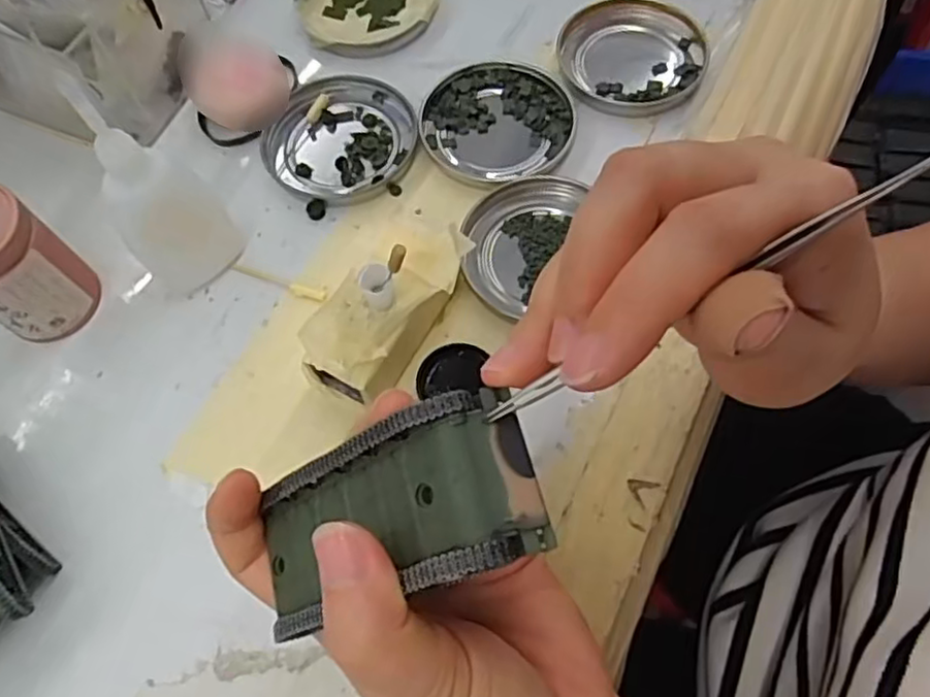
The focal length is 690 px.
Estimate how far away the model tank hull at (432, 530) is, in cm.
18.7
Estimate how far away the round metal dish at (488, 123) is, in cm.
36.3
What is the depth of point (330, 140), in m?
0.358
